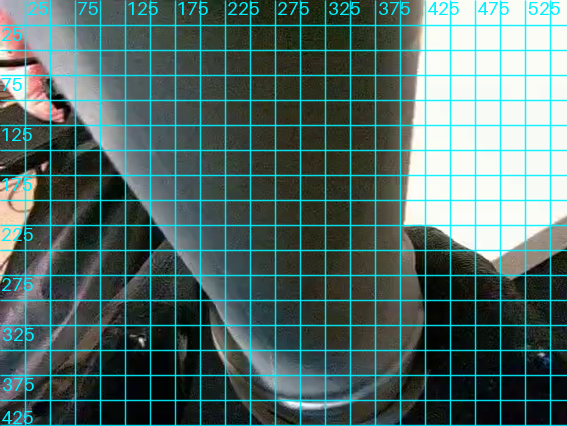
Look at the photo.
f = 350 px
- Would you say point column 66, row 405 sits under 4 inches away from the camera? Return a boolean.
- true
